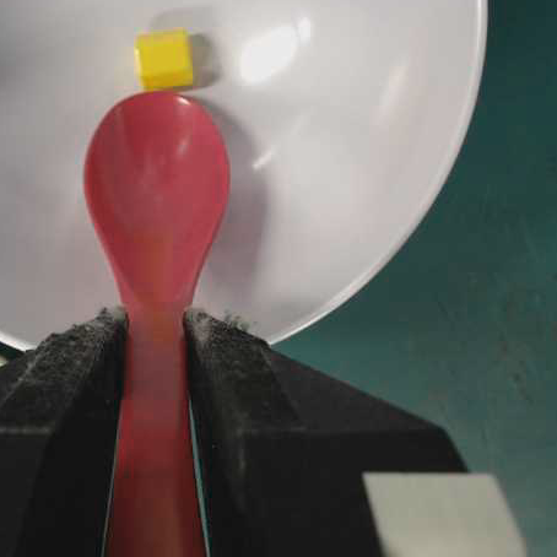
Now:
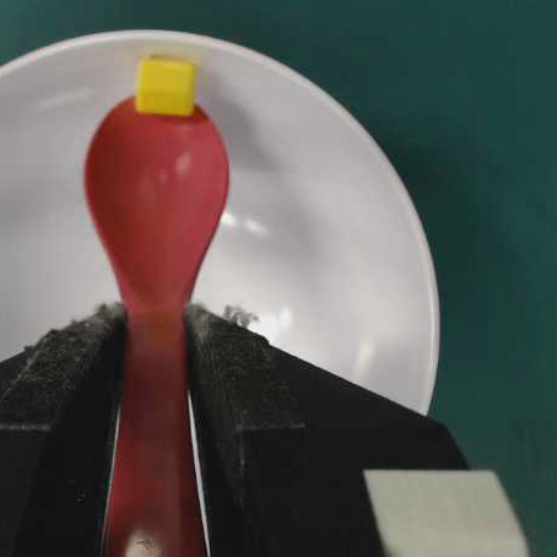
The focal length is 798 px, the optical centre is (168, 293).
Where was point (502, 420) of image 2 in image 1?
[549, 150]
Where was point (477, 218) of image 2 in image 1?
out of view
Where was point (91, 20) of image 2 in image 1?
out of view
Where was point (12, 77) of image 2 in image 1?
out of view
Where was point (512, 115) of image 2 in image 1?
out of view
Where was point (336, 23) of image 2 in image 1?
out of view
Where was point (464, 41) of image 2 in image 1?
out of view
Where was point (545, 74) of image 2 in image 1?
out of view
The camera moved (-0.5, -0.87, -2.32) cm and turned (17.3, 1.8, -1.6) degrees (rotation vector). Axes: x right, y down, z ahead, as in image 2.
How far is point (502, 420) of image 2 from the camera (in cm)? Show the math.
Match in image 1: (549, 150)
Lens distortion: small
With the camera's turn undone = (549, 150) rotated by (-17.3, -1.8, 1.6) degrees = (517, 403)
Parallax in y = 403 - 420 = -17 px
Pixels from centre = 403 - 293 = 110 px
Depth = (focal length * move down - pixels from centre * move ahead) / parallax = (798 * (-0.87) - 110 * (-2.32)) / (-17) = (-694.26 - (-255.2)) / (-17) = -439.06 / (-17) = 25.8 cm
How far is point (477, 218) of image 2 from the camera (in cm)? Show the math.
Match in image 1: out of view, so can't triangulate
Estimated depth ≈ 26.4 cm
